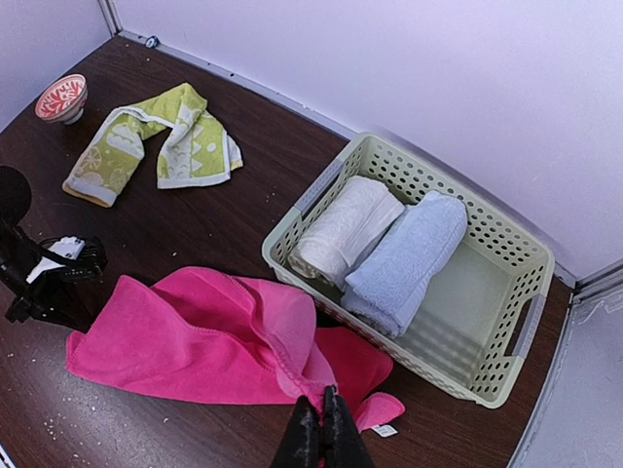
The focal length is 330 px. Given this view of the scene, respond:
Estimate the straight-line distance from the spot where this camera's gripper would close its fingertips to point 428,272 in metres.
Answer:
0.27

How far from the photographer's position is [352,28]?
36.8 centimetres

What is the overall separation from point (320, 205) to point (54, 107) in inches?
22.42

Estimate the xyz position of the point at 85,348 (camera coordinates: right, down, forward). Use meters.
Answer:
(-0.283, 0.142, 0.318)

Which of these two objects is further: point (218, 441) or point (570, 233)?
point (570, 233)

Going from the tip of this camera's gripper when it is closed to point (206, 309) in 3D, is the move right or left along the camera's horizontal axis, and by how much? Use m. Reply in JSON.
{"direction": "left", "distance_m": 0.127}

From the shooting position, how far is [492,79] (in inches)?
12.29

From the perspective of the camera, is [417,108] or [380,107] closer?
[417,108]

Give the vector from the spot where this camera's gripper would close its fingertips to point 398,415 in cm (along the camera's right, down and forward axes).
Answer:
(9.2, 15.4, 23.6)

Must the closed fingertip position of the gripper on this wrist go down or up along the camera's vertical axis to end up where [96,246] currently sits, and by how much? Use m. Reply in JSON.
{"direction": "up", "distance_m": 0.040}

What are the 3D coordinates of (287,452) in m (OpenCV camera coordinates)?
(-0.006, 0.049, 0.062)

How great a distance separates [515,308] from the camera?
1.138 feet

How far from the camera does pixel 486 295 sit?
1.282ft

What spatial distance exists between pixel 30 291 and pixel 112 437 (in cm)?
19.5

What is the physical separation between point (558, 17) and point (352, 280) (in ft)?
1.13

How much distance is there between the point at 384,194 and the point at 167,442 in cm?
38.9

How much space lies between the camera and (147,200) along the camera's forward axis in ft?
1.40

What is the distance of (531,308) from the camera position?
0.31 meters

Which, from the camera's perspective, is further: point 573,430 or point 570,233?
point 570,233

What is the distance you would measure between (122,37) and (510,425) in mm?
1069

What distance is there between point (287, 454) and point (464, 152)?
443mm

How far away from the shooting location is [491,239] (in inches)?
15.27

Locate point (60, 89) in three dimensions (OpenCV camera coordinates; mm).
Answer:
(-503, -281, 471)

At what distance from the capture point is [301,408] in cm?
8.1

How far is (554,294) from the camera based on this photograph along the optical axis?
400 mm
